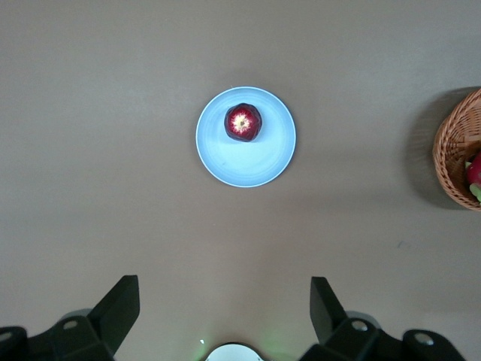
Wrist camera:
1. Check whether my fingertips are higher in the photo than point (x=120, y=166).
No.
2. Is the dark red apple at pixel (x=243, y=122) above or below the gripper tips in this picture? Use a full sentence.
In the picture, the dark red apple at pixel (x=243, y=122) is above the gripper tips.
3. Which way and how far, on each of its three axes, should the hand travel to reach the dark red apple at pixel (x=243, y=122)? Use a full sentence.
To land the fingertips on the dark red apple at pixel (x=243, y=122), translate the gripper 10 mm right, 139 mm up and 363 mm forward.
